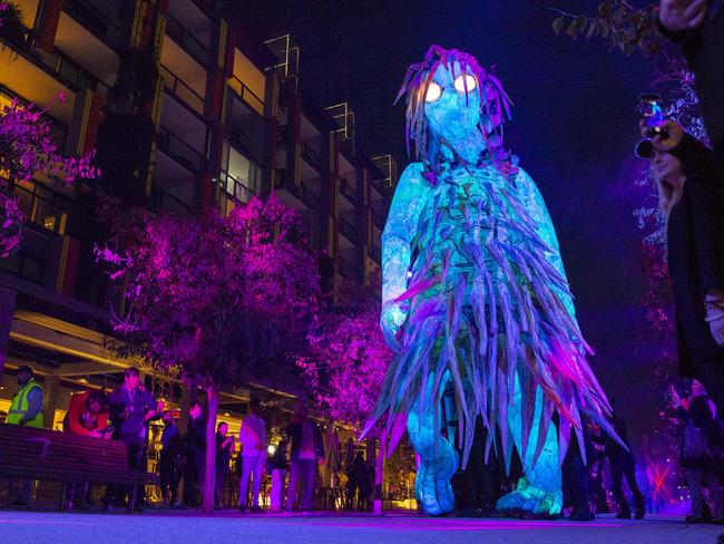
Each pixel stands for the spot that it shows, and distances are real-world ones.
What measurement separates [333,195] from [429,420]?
26.8 meters

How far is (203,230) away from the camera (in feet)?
41.4

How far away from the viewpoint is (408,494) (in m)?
25.2

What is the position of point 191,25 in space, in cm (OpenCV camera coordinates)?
(-621, -896, 2458)

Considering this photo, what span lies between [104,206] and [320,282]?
45.1 feet

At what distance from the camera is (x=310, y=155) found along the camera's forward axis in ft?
105

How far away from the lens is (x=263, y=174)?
88.0 ft

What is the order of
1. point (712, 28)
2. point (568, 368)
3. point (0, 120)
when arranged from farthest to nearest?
1. point (0, 120)
2. point (568, 368)
3. point (712, 28)

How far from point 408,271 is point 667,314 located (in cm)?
1067

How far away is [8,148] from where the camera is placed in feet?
29.3

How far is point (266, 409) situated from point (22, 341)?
789 centimetres

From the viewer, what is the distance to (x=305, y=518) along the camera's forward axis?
6.62 metres

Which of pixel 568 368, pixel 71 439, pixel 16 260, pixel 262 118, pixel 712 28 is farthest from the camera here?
pixel 262 118

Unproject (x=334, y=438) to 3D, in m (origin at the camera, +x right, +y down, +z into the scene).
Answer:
(-0.69, 4.20, 17.06)

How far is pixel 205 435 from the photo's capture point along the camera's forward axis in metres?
11.1

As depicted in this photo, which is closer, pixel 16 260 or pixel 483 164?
pixel 483 164

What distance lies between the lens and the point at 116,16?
21.0 m

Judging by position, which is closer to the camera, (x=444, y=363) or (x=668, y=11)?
(x=668, y=11)

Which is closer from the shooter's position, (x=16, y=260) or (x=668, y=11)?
(x=668, y=11)

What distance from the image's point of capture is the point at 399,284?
19.1 ft

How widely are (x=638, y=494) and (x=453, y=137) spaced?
564cm

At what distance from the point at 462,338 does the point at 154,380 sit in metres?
12.7

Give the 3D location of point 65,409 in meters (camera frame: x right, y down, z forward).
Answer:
(-8.93, 4.14, 20.36)
